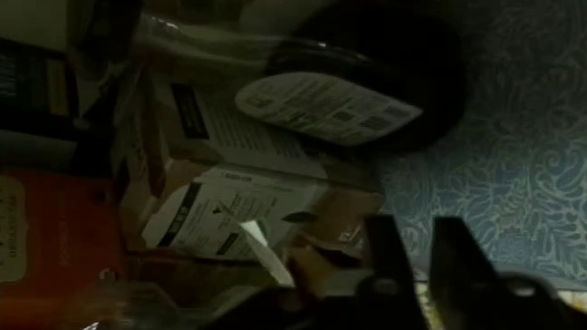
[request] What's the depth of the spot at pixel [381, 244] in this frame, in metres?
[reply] 0.149 metres
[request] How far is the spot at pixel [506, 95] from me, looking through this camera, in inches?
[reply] 12.5 inches
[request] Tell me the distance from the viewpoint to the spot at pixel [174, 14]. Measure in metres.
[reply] 0.278 metres
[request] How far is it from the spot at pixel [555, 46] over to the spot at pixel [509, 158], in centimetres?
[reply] 5.3 centimetres
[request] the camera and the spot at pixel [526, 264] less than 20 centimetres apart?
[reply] No
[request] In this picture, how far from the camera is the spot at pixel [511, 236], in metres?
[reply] 0.300 metres
